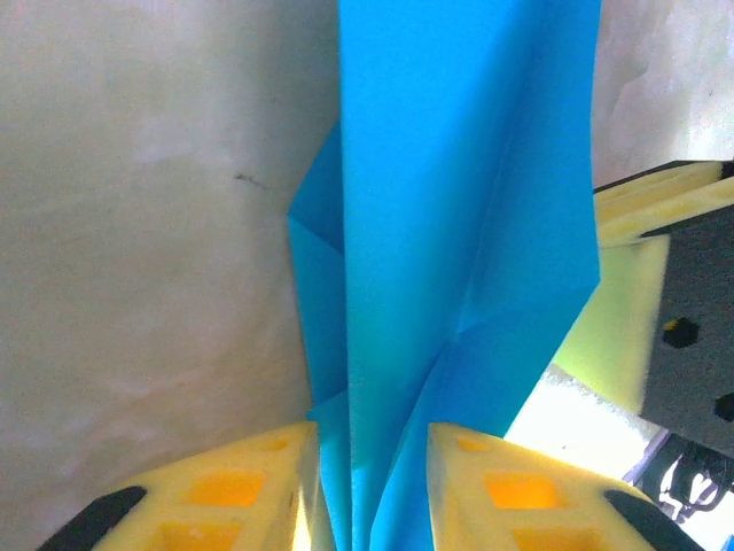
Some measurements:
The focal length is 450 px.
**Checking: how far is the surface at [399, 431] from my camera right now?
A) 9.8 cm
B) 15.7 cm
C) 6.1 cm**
A

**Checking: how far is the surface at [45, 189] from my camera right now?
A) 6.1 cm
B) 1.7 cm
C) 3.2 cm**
A

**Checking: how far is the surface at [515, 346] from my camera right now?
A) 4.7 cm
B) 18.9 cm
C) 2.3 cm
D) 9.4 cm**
D

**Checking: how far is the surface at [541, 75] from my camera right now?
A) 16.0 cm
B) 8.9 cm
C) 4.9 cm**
B

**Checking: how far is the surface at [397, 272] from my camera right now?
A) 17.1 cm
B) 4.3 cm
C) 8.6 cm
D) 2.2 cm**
C

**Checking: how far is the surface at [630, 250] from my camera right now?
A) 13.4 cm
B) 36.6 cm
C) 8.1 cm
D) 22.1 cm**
C

